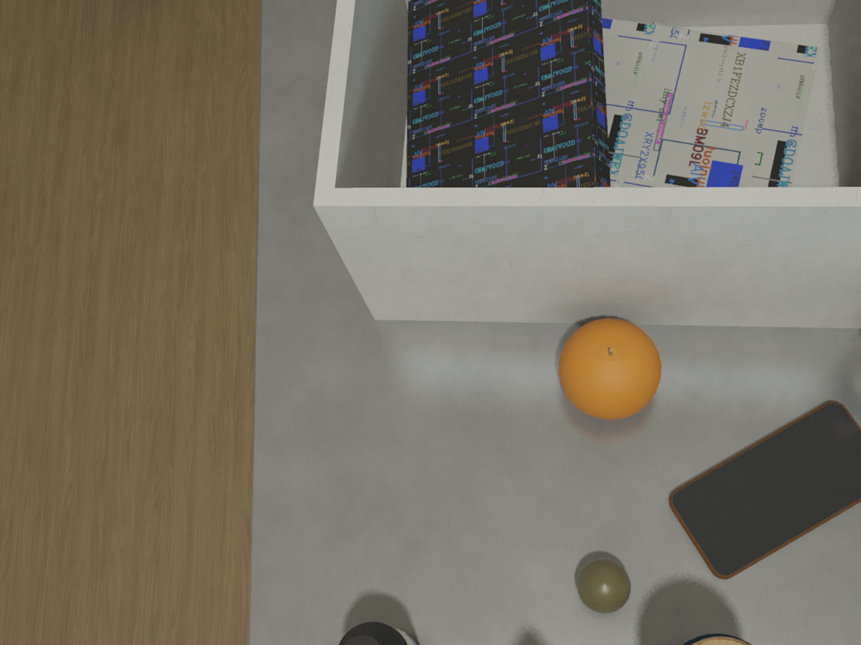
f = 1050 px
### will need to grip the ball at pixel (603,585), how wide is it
about 3.9 cm

